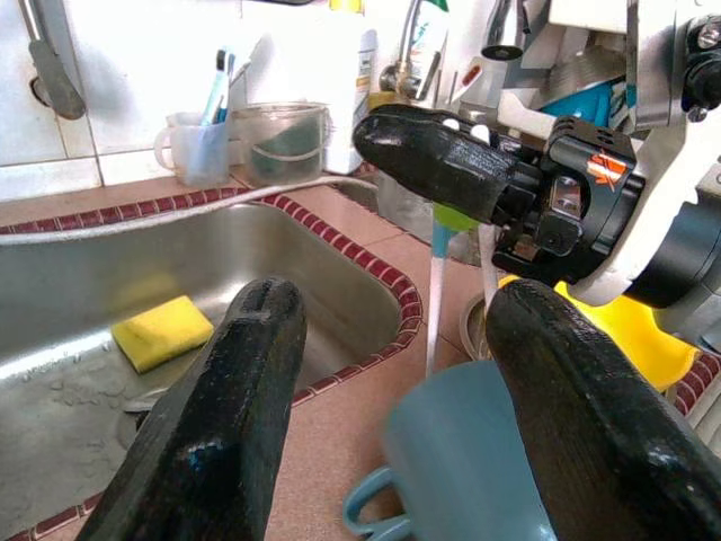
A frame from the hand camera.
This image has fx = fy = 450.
> The thin handle is the goal; which way does the yellow sponge move relative to the camera: farther or closer?
1: farther
2: closer
2
> Locate the yellow sponge first; is the thin handle on its left or right side in the image?
1: left
2: right
2
> Compared with the cup, which side is the thin handle on in the image, left or right?
1: right
2: left
1
> Check this for me: is the cup narrower than 44 mm?
1: Yes
2: No
2
> Does sliding the cup across to the thin handle bring it closer to the camera or take it farther from the camera?
1: farther
2: closer
2
> For moving the thin handle to the yellow sponge, state the direction in the image: up or down.
1: up
2: down
1
> With respect to the image's vertical axis, is the yellow sponge displaced down or up from the cup?
1: up
2: down
2
